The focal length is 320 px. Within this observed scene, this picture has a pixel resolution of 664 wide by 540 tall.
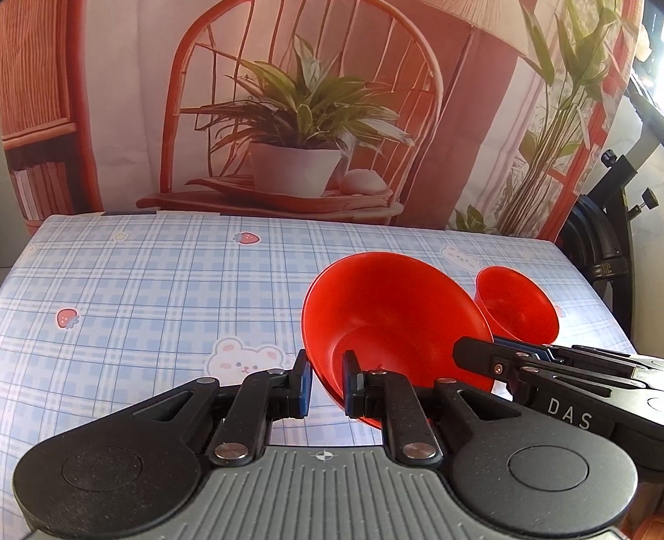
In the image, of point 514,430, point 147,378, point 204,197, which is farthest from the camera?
point 204,197

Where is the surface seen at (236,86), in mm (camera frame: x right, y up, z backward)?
(-126, 246, -361)

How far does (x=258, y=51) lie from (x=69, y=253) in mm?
346

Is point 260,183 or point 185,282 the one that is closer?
point 185,282

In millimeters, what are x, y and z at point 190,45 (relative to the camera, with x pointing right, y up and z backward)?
(-178, 289, -303)

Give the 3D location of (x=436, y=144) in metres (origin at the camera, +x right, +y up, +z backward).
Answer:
(0.178, 0.214, -0.491)

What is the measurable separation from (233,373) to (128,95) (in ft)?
1.279

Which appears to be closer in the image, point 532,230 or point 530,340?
point 530,340

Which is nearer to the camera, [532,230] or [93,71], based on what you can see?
[93,71]

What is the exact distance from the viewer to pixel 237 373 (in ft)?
0.783

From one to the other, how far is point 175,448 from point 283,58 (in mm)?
431

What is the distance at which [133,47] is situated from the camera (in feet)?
0.907

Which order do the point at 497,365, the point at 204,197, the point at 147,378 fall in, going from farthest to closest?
the point at 204,197
the point at 147,378
the point at 497,365

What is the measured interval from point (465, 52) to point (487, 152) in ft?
0.660

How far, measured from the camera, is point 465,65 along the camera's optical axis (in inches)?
15.24

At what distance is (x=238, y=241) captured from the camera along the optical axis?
36.0 centimetres

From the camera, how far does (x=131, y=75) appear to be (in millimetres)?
303

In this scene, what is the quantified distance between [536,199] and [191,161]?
27.36 inches

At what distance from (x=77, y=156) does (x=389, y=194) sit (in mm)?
531

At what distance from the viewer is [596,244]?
2.138 feet

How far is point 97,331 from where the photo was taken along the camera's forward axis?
0.230 metres

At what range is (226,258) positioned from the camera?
1.100 ft

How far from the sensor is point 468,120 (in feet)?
1.515
